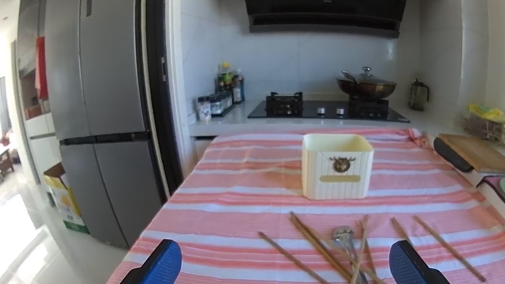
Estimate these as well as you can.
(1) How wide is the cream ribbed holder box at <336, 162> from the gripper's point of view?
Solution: 16.4 cm
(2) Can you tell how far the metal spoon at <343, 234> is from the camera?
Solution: 47.1 cm
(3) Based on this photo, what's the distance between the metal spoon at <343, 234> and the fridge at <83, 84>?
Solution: 136.2 cm
